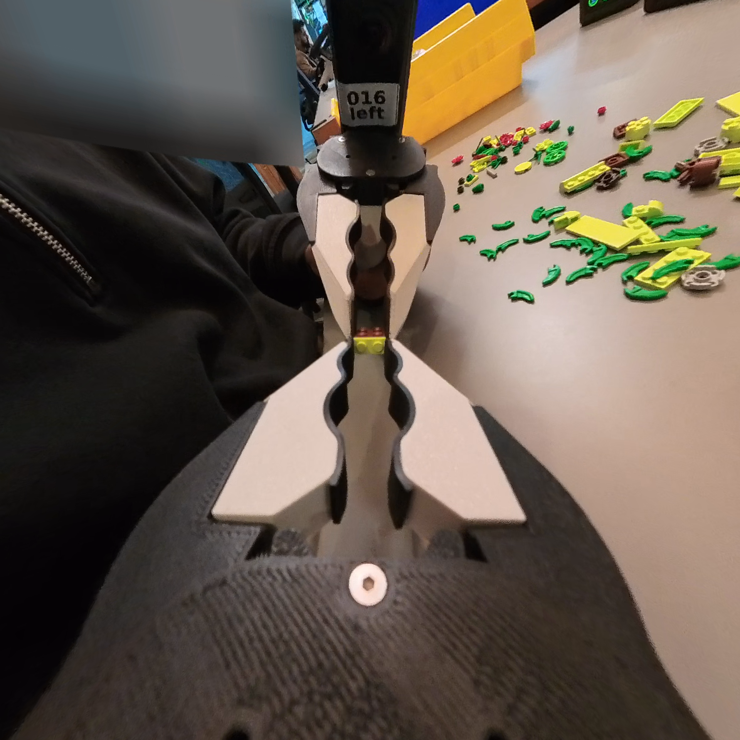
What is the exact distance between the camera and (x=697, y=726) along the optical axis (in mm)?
41

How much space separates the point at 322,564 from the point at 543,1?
1.006 m

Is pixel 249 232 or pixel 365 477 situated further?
pixel 249 232

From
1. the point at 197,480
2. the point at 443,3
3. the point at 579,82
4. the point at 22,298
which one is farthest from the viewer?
the point at 443,3

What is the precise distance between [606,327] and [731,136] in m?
0.183

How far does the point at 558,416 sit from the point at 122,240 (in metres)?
0.286

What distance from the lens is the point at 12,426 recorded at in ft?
0.436

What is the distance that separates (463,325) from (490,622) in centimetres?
20.2

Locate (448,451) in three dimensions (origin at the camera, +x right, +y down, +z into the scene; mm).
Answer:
(20, 21, 78)

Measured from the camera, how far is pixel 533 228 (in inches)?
10.23

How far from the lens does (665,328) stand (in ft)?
0.531

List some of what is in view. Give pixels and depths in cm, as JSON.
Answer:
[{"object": "black sleeve", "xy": [160, 280], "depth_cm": 22.7}, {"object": "brown brick", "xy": [369, 331], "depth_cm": 15.8}, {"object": "yellow bin", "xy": [472, 68], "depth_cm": 44.8}]

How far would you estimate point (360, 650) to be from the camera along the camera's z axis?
1.70 inches

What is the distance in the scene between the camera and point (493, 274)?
247mm

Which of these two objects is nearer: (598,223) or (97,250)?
(97,250)

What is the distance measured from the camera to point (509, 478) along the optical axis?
72mm

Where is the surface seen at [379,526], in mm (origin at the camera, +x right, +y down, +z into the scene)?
(5, 85, 168)

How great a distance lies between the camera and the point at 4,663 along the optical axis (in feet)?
0.412
